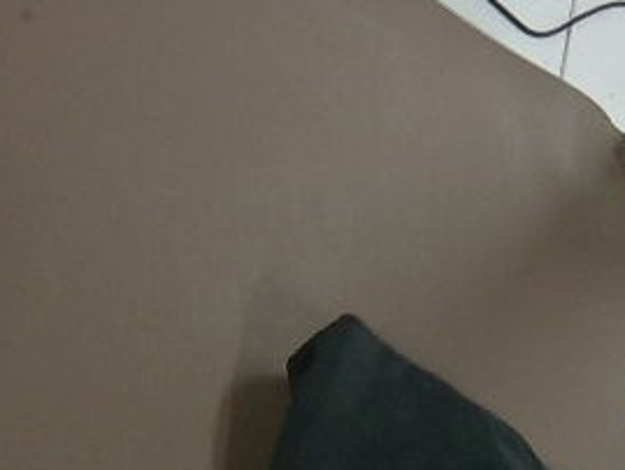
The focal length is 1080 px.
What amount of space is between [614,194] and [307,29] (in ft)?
0.52

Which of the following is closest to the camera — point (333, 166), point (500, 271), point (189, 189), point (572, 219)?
point (189, 189)

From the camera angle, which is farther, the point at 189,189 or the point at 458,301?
the point at 458,301

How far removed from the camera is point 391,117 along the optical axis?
16.08 inches

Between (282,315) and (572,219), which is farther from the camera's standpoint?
(572,219)

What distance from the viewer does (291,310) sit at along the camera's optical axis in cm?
35.1

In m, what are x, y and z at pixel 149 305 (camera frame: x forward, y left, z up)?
(0.324, 0.048, -0.021)

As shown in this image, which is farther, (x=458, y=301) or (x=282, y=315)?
(x=458, y=301)

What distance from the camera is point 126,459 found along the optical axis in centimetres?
30.1

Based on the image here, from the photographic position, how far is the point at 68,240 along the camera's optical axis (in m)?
0.32

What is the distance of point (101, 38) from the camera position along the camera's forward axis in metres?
0.35

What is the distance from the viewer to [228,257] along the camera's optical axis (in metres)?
0.34

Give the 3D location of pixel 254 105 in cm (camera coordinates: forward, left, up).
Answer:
(37.4, 2.0, 4.4)

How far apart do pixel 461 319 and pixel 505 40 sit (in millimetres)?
293

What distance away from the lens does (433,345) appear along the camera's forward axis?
379 millimetres

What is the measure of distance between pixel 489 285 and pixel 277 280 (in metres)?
0.10

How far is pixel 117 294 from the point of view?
1.046ft

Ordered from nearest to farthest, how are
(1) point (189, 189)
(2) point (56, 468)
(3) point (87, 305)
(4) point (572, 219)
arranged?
(2) point (56, 468) < (3) point (87, 305) < (1) point (189, 189) < (4) point (572, 219)

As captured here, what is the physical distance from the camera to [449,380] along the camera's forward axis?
0.38 meters

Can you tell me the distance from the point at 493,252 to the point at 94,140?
16.0 centimetres

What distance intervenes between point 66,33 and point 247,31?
68mm

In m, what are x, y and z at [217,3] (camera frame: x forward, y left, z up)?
(0.382, 0.032, 0.079)

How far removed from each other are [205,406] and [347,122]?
12.7 cm
